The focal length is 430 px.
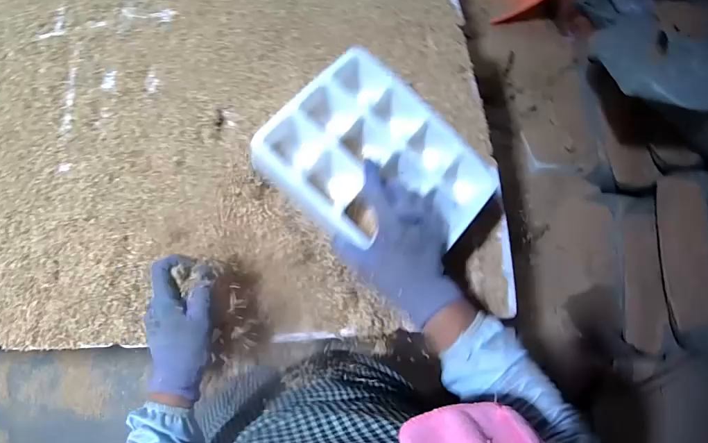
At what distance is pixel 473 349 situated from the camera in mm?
383

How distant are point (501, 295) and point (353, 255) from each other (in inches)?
10.67

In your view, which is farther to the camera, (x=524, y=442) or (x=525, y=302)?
(x=525, y=302)

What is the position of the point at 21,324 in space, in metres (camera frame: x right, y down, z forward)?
(-0.436, 0.123, 0.425)

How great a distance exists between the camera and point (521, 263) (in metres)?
1.606

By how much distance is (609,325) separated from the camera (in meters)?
1.433

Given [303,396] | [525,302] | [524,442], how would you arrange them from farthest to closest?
[525,302] > [303,396] > [524,442]

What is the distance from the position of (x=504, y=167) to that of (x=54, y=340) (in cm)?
159.2

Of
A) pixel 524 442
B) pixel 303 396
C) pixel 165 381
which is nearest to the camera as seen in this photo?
pixel 524 442

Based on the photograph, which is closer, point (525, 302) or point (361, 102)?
point (361, 102)

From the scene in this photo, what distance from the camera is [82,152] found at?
489mm

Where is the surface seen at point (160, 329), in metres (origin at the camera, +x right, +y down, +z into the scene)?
(-0.190, 0.104, 0.380)

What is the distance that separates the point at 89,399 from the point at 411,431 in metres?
1.365

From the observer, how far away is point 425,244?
427 mm

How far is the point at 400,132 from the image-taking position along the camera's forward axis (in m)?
0.546

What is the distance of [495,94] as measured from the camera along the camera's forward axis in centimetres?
156.5

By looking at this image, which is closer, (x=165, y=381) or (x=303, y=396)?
(x=165, y=381)

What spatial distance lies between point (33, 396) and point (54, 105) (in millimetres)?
1182

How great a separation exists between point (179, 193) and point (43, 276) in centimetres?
21.8

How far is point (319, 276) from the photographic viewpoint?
1.703ft

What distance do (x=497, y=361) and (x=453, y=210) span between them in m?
0.195

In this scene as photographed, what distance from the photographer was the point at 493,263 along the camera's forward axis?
1.983 ft

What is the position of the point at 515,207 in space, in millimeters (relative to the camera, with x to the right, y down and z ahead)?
(652, -72, 1634)
